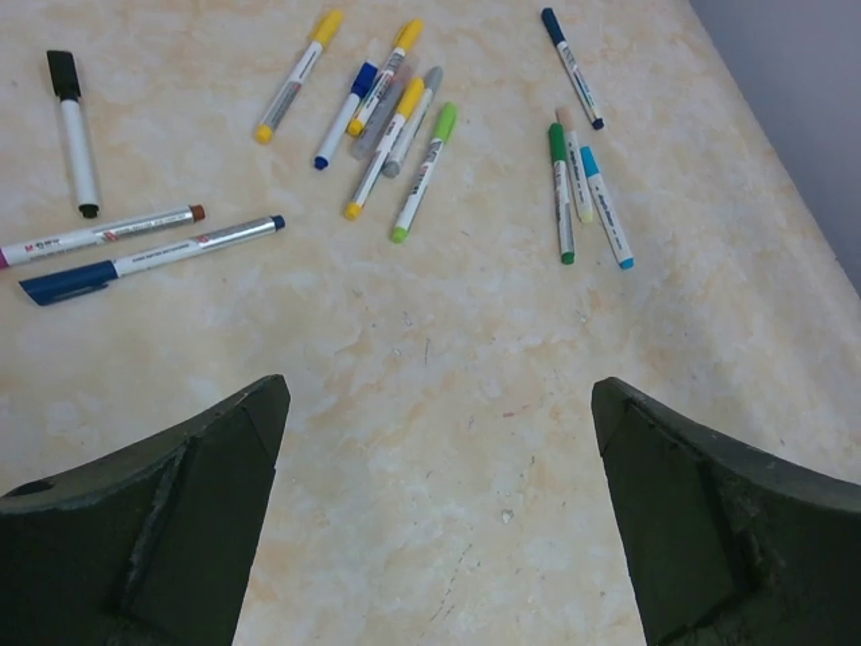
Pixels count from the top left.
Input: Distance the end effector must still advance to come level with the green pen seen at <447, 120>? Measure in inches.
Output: 12.5in
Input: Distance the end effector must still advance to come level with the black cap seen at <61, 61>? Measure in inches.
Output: 8.9in
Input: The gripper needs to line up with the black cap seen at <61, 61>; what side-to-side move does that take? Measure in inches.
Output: 8.7in left
